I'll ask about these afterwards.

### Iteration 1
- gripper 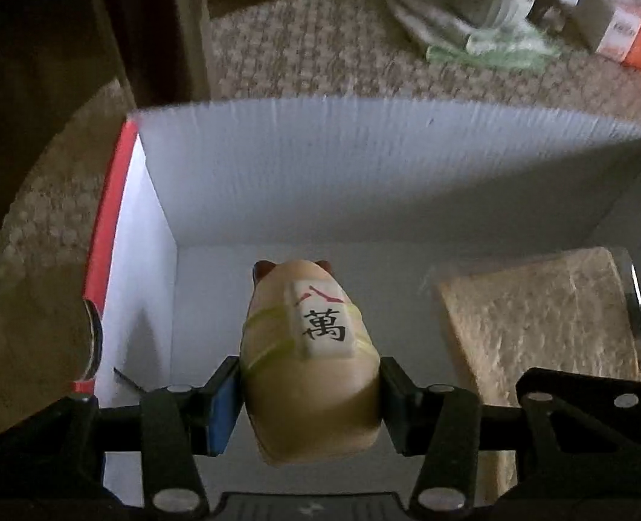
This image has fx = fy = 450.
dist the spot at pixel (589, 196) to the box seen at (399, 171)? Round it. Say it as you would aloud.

Twelve centimetres.

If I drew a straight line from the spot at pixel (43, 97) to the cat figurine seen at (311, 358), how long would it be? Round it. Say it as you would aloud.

One hundred thirty-seven centimetres.


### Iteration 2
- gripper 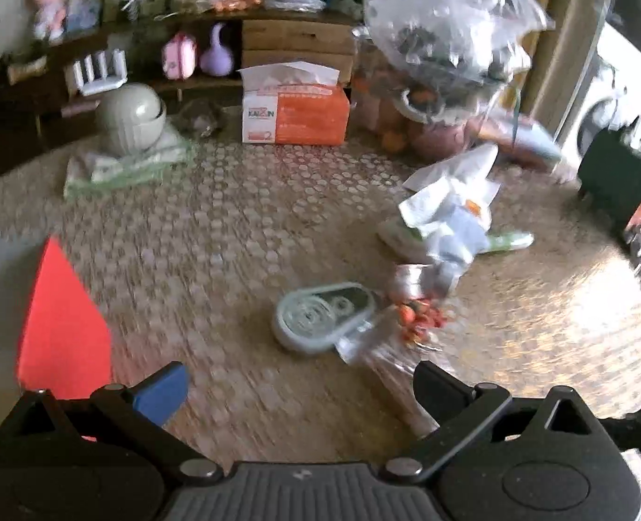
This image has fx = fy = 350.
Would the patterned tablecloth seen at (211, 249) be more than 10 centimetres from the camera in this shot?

Yep.

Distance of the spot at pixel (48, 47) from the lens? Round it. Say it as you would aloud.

One hundred six centimetres.

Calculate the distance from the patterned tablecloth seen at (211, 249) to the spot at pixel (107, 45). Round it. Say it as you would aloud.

One hundred sixty-six centimetres.

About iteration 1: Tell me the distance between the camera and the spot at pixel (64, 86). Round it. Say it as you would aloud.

One hundred twelve centimetres.


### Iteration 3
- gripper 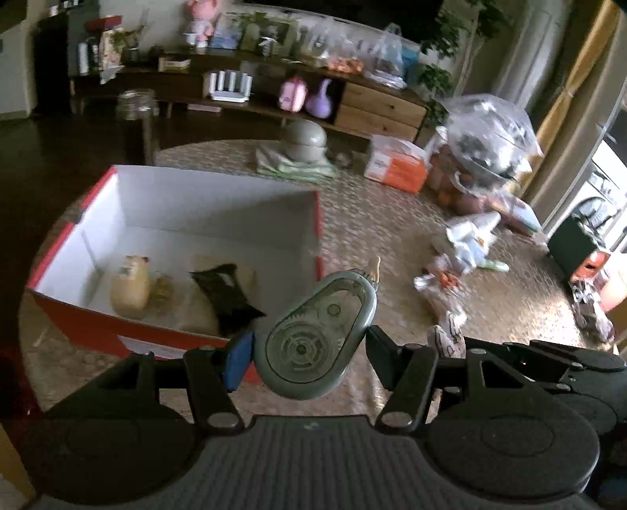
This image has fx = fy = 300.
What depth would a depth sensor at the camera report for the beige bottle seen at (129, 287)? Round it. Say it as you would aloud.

Twenty-eight centimetres.

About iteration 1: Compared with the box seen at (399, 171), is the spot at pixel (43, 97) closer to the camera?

Nope.

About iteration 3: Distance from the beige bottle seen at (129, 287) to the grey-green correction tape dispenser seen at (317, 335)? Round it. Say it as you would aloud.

Twenty-four centimetres.


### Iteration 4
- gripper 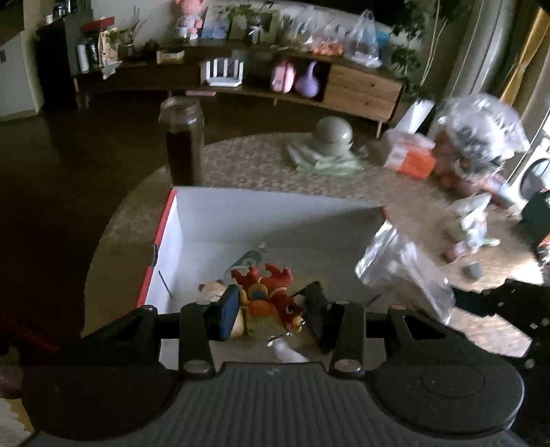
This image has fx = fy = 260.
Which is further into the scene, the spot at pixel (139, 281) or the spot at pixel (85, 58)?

The spot at pixel (85, 58).

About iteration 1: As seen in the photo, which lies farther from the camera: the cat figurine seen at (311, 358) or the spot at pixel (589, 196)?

The spot at pixel (589, 196).

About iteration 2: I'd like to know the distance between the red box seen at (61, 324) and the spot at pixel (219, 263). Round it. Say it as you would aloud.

Sixteen centimetres.

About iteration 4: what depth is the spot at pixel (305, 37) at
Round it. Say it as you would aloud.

One hundred twenty-eight centimetres.

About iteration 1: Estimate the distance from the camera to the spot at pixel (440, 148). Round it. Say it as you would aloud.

Twenty-one centimetres.

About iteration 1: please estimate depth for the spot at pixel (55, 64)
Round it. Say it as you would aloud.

One hundred eighteen centimetres.

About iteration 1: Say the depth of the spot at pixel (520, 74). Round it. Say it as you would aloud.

Thirty-eight centimetres.

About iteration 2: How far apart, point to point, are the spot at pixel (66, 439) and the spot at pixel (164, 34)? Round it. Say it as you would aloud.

One hundred ninety-one centimetres.

